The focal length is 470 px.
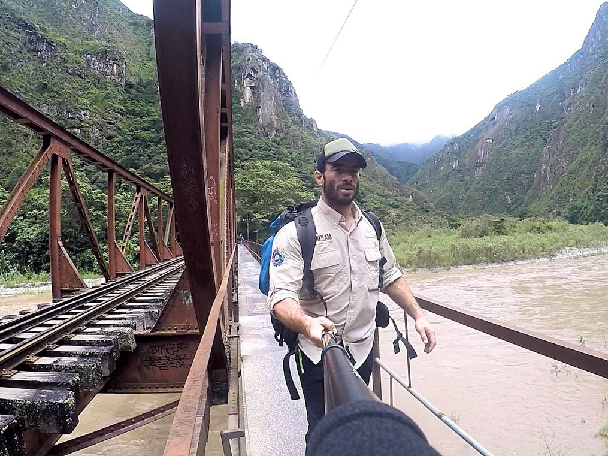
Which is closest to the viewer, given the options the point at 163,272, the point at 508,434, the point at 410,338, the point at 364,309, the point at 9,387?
the point at 364,309

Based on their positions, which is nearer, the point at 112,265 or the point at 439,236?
the point at 112,265

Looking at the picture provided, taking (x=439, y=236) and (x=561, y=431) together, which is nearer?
(x=561, y=431)

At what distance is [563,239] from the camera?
28653mm

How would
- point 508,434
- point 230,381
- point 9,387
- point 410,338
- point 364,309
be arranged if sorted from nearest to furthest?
1. point 364,309
2. point 9,387
3. point 230,381
4. point 508,434
5. point 410,338

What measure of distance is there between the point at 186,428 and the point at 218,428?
431 cm

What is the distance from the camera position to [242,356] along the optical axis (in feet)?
16.8

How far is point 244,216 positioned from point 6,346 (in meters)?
29.8

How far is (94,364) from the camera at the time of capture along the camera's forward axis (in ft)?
9.39

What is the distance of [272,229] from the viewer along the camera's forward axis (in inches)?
79.4

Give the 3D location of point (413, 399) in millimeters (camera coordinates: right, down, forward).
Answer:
(1228, 1915, 5230)

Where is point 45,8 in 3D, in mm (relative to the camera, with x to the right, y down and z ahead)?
(-38122, -32429, 70316)

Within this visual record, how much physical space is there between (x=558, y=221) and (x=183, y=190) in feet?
167

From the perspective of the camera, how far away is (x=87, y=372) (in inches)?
108

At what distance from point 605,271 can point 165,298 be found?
18.8 metres

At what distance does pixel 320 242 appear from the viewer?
1752 millimetres

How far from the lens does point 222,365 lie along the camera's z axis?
149 inches

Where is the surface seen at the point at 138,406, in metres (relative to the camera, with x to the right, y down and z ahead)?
(-2.42, 2.62, 6.97)

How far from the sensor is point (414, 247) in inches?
913

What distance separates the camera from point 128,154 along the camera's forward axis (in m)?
30.4

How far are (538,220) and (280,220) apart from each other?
4318 cm

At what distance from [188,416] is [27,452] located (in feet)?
5.60

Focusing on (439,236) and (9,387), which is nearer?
(9,387)
